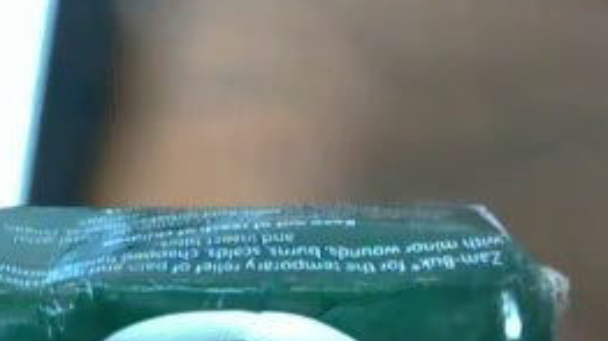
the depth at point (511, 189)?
0.243 m
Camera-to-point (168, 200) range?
0.248 m
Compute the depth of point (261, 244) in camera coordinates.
0.080 m
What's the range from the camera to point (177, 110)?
0.258 m
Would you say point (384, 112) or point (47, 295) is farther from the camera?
point (384, 112)
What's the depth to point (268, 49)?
0.265 m
